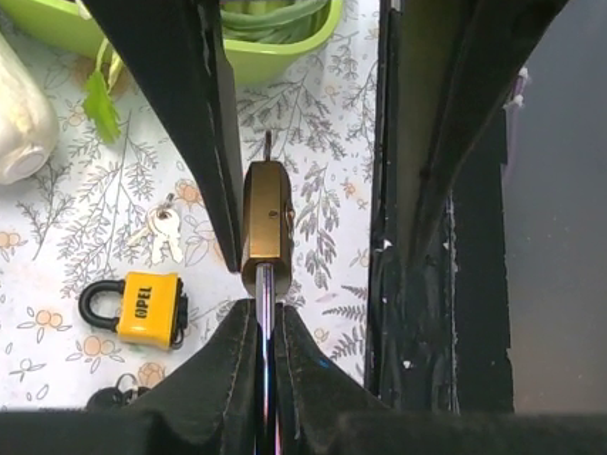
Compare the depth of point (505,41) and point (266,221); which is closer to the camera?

point (505,41)

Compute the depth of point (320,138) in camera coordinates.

approximately 48.0 cm

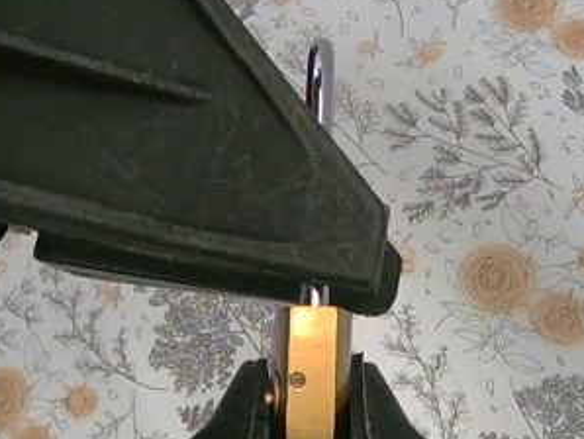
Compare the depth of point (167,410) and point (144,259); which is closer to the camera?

point (144,259)

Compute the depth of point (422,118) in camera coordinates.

approximately 46.6 cm

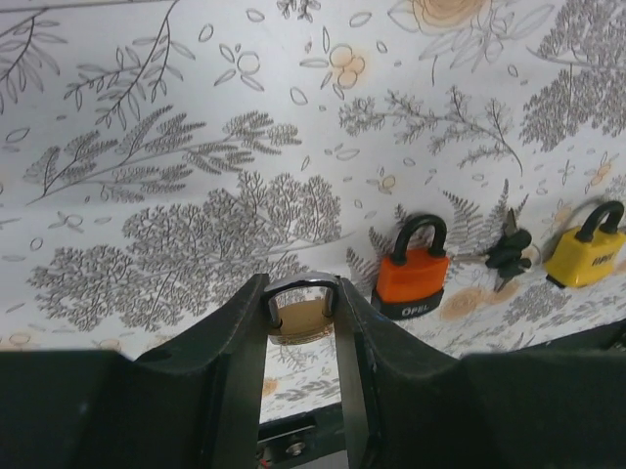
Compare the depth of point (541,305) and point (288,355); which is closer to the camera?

point (288,355)

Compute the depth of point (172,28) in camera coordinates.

approximately 12.7 cm

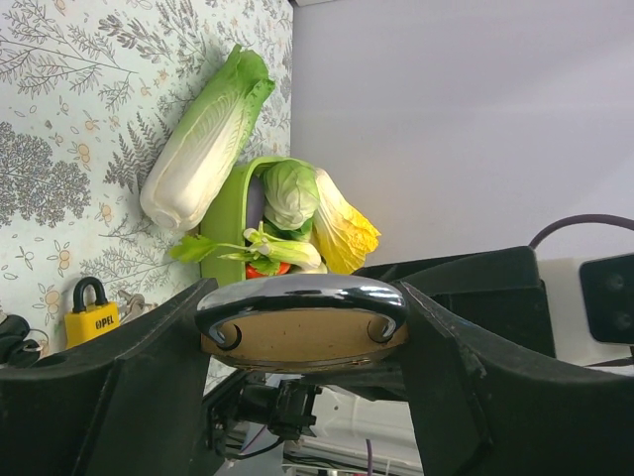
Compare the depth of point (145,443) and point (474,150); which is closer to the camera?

point (145,443)

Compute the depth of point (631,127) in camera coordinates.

approximately 70.3 cm

